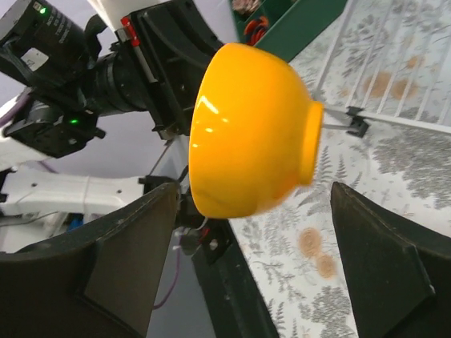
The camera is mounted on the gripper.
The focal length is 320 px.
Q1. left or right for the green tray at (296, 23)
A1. Right, no doubt.

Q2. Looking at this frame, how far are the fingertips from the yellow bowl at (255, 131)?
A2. It measures 3 cm.

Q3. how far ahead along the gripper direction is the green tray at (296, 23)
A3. About 42 cm along the axis.

